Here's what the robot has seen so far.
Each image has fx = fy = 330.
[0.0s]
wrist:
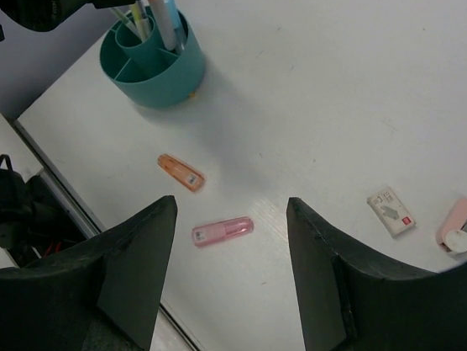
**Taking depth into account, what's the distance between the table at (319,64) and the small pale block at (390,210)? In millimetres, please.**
Approx. 251mm.

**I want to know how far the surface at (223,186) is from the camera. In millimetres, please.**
Approx. 484mm.

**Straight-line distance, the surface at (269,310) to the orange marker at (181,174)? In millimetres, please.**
Approx. 223mm.

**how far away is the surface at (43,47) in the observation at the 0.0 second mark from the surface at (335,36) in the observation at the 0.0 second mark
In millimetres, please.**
Approx. 553mm.

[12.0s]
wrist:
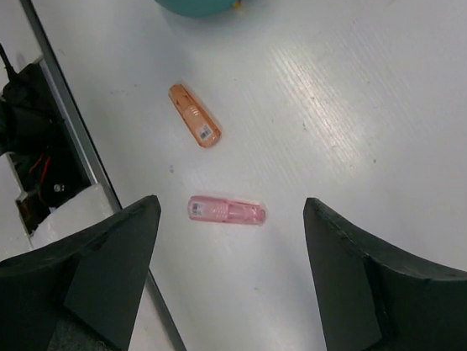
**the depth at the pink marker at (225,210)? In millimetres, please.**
Approx. 355mm.

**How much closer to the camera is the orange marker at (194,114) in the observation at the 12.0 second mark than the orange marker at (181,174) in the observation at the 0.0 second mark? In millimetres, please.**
124mm.

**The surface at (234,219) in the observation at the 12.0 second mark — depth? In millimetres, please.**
Approx. 354mm.

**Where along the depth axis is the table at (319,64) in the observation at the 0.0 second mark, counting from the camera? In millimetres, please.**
Approx. 510mm.

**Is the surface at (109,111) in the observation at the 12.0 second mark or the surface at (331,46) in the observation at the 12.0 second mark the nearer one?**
The surface at (331,46) in the observation at the 12.0 second mark.

